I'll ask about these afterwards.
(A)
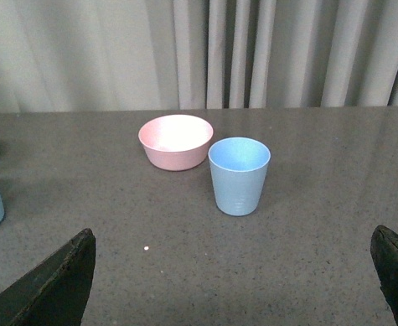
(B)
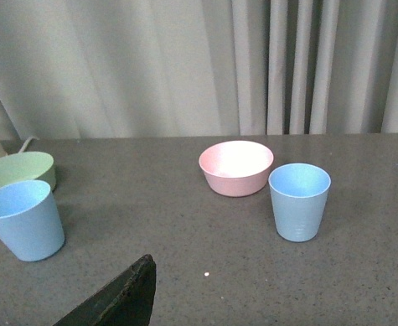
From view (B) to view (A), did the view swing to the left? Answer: No
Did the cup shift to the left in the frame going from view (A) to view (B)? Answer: No
